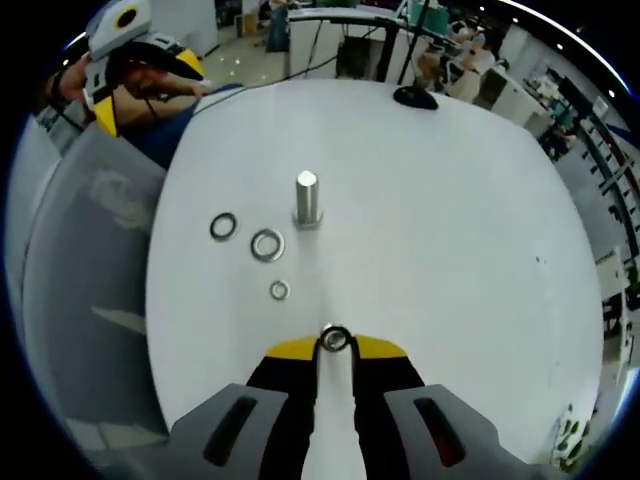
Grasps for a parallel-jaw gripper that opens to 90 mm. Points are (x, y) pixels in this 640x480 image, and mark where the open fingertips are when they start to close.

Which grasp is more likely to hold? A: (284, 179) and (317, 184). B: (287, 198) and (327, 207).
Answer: B

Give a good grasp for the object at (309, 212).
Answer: [[283, 195], [333, 203]]

